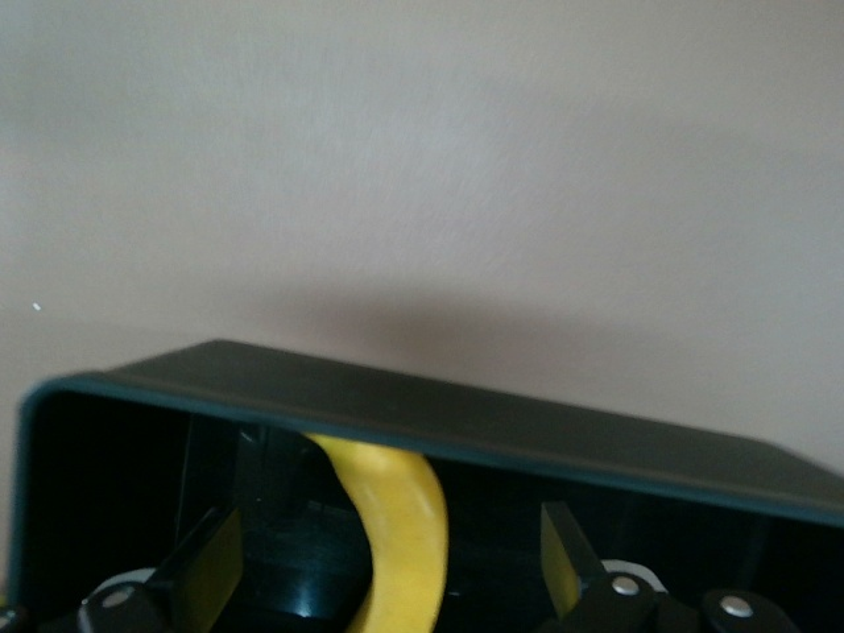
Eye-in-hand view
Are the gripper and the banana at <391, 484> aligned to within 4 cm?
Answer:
yes
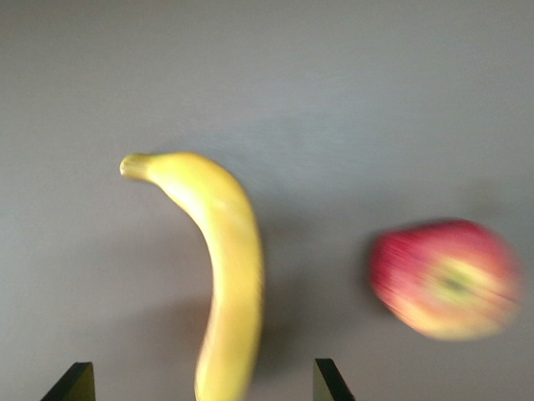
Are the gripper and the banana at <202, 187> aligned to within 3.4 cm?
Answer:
no
